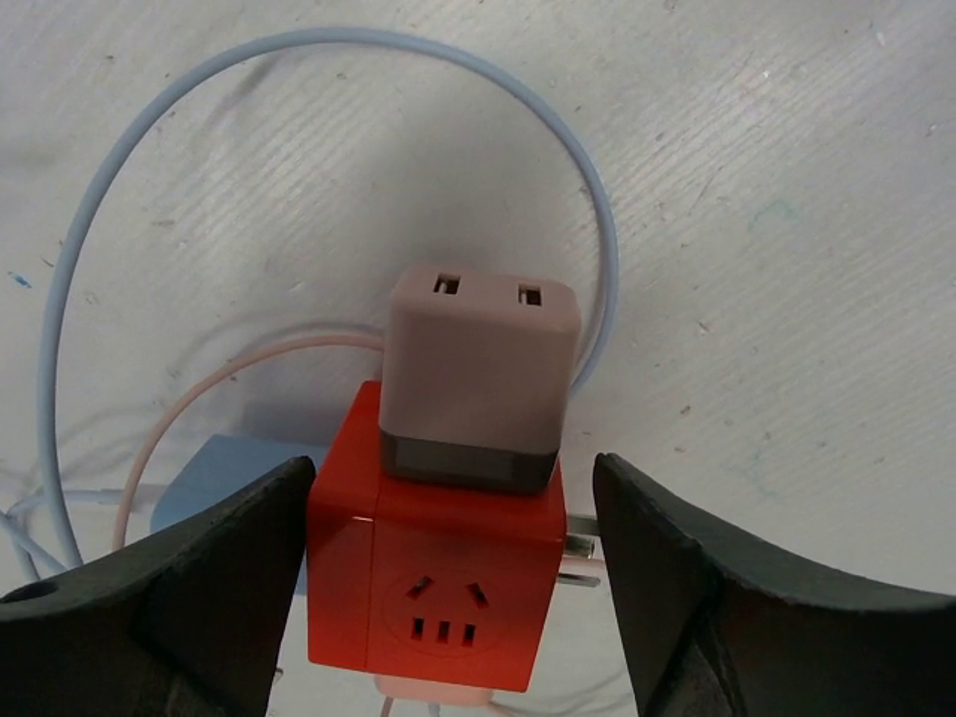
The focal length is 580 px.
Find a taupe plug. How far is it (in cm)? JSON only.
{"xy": [475, 381], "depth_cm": 12.6}
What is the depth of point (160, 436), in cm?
18.9
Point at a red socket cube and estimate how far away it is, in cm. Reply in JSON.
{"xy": [435, 599], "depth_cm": 13.6}
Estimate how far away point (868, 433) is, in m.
0.198
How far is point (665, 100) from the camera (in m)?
0.150
